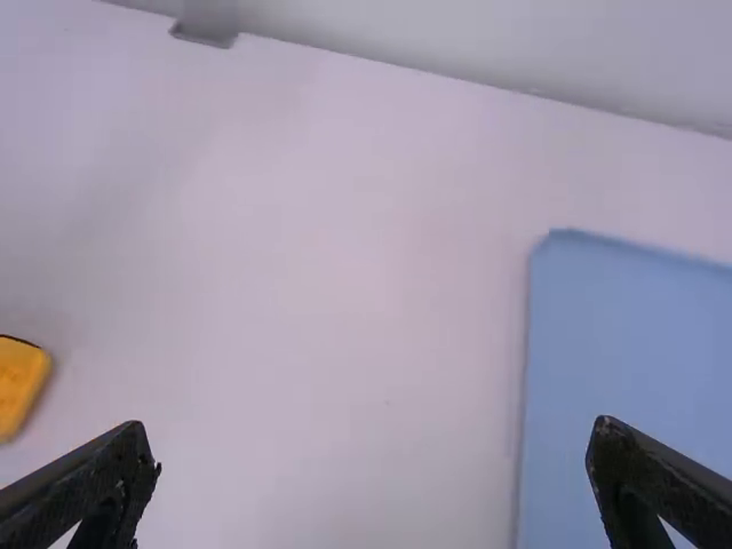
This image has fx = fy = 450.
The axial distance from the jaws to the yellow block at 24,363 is 144 mm.
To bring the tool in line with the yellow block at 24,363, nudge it left.
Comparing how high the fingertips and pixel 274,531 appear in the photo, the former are higher.
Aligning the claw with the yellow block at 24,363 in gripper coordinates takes 204 mm to the left and 86 mm down.
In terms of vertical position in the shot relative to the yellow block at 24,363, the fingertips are further down.
